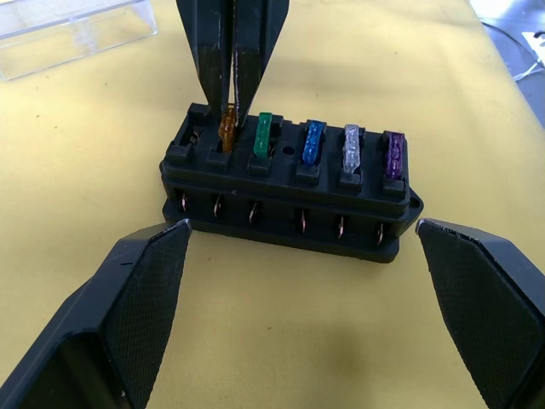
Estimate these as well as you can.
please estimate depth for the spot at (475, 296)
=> 7.5 cm
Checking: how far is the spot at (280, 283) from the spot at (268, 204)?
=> 3.0 cm
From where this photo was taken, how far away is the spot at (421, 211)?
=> 14.6 cm
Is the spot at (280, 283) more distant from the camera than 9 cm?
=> yes
